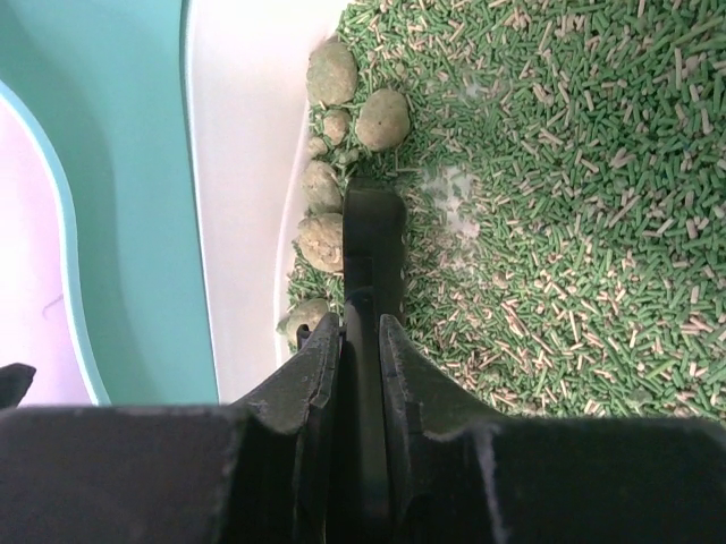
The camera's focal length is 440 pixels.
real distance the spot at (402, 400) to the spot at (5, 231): 62.0 centimetres
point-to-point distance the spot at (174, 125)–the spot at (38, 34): 6.2 centimetres
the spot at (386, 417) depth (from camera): 9.9 centimetres
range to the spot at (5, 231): 52.0 centimetres
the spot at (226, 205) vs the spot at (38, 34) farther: the spot at (226, 205)
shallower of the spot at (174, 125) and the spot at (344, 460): the spot at (344, 460)
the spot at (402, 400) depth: 8.3 centimetres
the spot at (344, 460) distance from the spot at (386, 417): 1.4 centimetres
